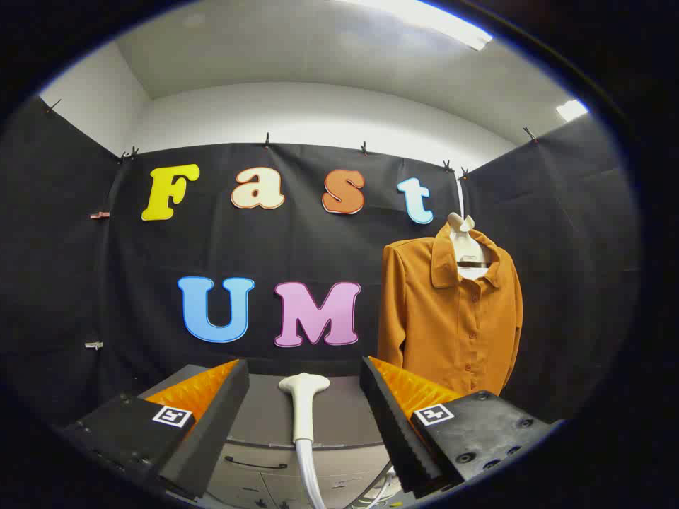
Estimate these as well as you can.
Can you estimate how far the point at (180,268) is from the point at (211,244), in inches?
7.1 in
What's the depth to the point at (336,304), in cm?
96.4 cm
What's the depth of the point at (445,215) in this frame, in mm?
1230 mm
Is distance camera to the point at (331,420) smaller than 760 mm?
yep
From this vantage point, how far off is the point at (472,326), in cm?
44.9 cm
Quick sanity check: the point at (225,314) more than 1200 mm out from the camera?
nope
